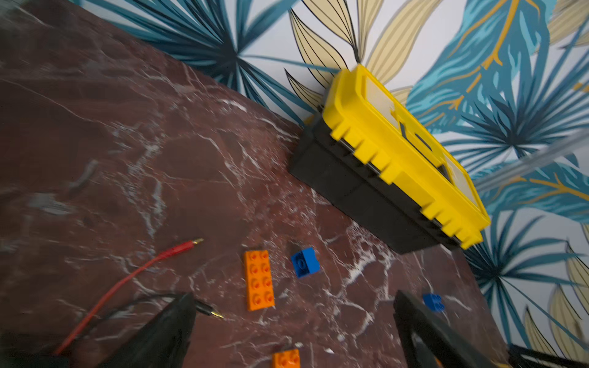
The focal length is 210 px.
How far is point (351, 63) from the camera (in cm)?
41.6
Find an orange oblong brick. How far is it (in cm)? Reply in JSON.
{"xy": [256, 259], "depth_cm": 26.9}
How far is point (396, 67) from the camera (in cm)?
42.6
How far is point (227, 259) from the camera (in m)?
0.259
